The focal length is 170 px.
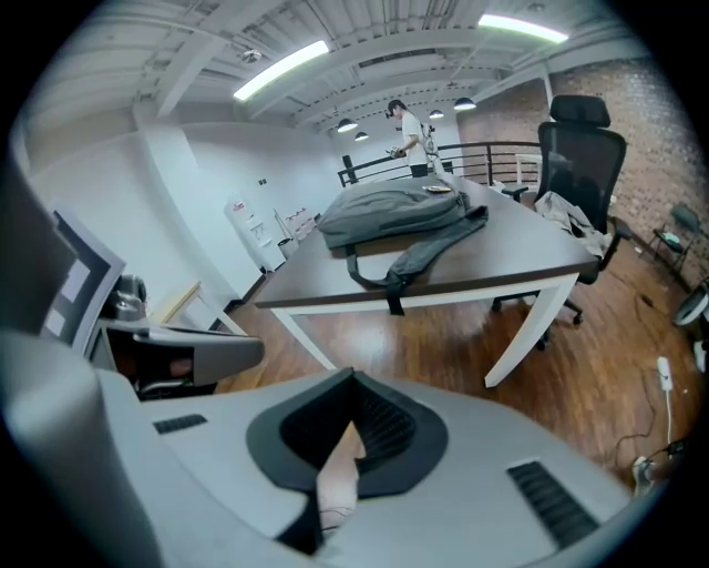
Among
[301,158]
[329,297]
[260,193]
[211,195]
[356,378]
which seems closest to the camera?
[356,378]

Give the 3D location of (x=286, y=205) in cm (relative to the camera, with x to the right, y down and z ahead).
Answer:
(-137.1, -158.8, 295.3)

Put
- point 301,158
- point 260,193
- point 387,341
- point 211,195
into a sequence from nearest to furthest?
1. point 387,341
2. point 211,195
3. point 260,193
4. point 301,158

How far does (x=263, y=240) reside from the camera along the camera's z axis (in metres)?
2.254

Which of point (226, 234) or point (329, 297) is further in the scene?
point (226, 234)

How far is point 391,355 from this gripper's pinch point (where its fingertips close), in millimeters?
1043

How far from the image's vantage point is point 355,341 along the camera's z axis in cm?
120.0

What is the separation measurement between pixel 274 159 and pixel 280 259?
2097 mm

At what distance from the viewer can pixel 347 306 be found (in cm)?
36.3

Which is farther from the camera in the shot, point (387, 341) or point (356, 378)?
point (387, 341)

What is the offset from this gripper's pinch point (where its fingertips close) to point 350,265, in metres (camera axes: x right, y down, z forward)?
(-0.005, -0.101, 0.277)

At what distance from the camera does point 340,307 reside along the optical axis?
0.371 metres

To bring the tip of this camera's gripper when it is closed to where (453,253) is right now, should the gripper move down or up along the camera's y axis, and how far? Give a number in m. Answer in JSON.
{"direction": "up", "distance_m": 0.120}

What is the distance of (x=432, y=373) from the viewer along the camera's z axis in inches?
34.14

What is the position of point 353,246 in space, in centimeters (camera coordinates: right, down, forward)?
(-0.5, -10.7, 44.3)

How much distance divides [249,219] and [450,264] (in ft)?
8.565

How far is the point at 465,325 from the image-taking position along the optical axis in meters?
1.017

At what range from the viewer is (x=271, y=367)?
1.169m

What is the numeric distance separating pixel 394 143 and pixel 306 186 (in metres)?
2.789

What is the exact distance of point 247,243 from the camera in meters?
2.163

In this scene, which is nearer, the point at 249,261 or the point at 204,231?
the point at 204,231

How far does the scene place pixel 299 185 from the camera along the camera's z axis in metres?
3.318

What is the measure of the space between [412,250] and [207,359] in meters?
0.358

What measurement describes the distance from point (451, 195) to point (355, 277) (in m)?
0.321

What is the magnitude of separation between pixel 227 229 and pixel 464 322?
280.6 centimetres

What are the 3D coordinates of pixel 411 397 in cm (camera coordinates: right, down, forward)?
(2.7, 5.4, 6.9)

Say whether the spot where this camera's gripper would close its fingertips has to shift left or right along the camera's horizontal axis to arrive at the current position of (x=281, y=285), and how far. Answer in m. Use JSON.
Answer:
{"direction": "left", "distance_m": 0.200}
